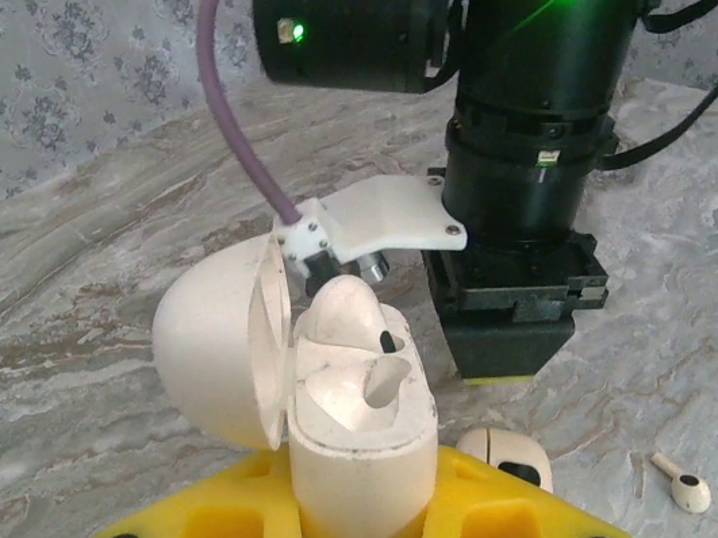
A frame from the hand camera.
The z-distance from the camera to the spot at (189, 6) is 55 cm.
Taking depth into account, the spot at (649, 102) and the spot at (189, 6) are 48 cm apart.
Seen from the camera, the spot at (138, 260) lies at a depth of 39 cm.
